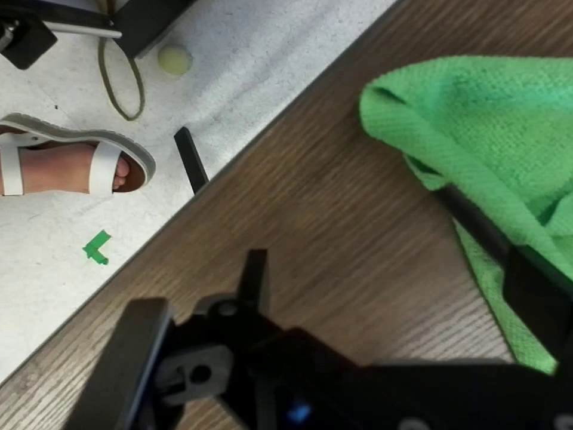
How much extra distance from the camera does pixel (347, 185) have compared with pixel (446, 150)?
Answer:
2.5 centimeters
Relative to the camera, is pixel (273, 310) nearer than pixel (517, 230)? True or false?
Answer:
false
If I'm looking through this camera, how far away is pixel (447, 138)?
Answer:
16.1 centimeters
Find the distance between pixel (560, 278) and the camera.
Answer:
12.7 centimeters
